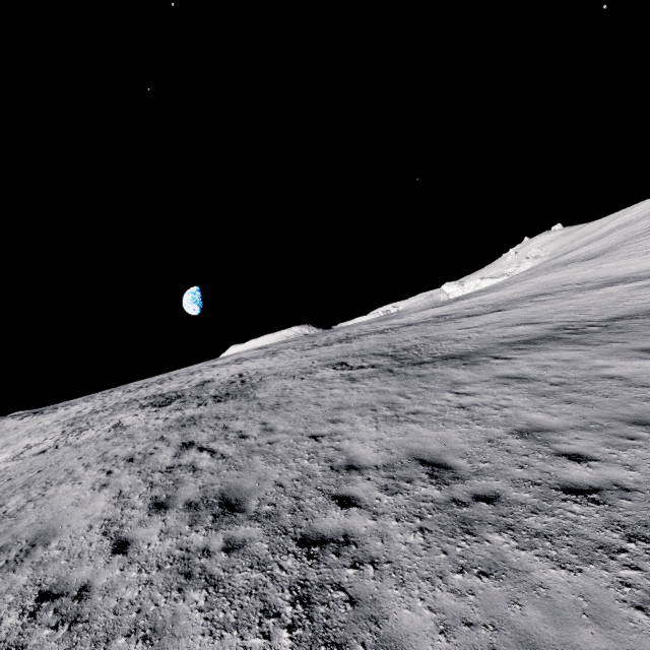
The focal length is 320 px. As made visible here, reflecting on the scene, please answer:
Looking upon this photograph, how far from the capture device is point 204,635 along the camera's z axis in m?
3.80

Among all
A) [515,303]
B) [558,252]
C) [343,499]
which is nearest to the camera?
[343,499]

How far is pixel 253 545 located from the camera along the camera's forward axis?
515cm

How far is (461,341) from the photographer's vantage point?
18094 mm

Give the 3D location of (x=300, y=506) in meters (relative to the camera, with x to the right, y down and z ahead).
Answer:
(-0.46, 3.33, 5.96)

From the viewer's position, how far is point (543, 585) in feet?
11.7

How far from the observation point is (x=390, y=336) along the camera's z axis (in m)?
27.1

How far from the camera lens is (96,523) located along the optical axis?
22.8ft

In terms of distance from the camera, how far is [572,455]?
5.82 metres

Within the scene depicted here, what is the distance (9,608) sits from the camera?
16.2ft

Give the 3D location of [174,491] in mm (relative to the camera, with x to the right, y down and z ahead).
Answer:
(-3520, 3876, 7586)

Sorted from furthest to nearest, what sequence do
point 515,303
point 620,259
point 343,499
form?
point 620,259 → point 515,303 → point 343,499

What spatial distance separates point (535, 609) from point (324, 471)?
4.32 meters

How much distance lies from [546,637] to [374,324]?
43.8 meters

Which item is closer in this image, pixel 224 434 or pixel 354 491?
pixel 354 491

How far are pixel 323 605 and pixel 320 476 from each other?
301 centimetres

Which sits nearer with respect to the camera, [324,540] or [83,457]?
[324,540]

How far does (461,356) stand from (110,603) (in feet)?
45.7

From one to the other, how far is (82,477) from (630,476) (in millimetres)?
13337

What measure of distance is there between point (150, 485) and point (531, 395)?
10.3 meters

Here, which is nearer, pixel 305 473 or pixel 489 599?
pixel 489 599

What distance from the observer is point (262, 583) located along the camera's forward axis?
14.4ft

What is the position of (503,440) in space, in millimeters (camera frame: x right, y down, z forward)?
(3741, 2419, 6820)
